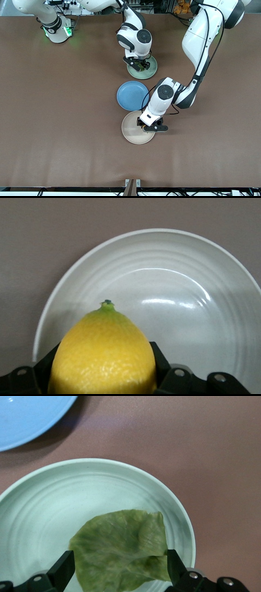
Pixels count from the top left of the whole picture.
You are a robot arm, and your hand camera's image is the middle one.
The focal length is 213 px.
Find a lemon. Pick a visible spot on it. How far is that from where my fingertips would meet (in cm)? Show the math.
Where the fingertips would meet: pixel (108, 356), depth ≈ 16.4 cm
Lemon: pixel (102, 358), depth ≈ 10.4 cm
Ahead = object depth - fingertip depth = 10.4 - 16.4 = -6.0 cm
Right of the fingertips ≈ 0.1 cm
Down from the fingertips ≈ -2.2 cm
Straight-line distance = sqrt(ahead^2 + right^2 + down^2) = sqrt((-6.0)^2 + 0.1^2 + (-2.2)^2) = 6.4 cm
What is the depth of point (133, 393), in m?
0.101
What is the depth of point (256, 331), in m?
0.189
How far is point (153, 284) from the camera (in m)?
0.188
